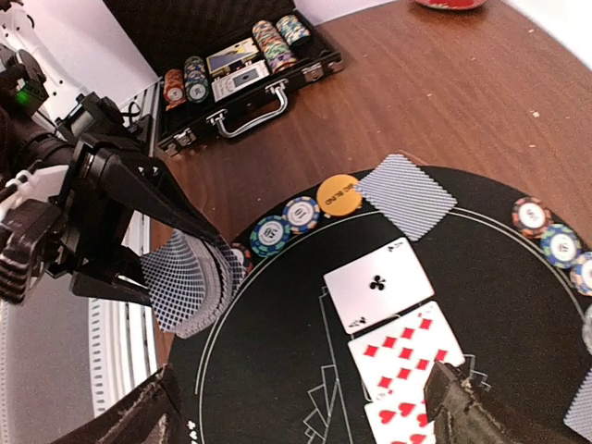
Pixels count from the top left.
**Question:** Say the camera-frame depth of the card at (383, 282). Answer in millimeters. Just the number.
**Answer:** 272

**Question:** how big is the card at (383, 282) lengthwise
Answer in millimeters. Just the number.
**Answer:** 85

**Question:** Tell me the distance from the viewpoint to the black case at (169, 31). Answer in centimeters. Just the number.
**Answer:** 46.7

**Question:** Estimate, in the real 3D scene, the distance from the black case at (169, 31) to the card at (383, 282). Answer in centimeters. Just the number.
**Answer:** 54.3

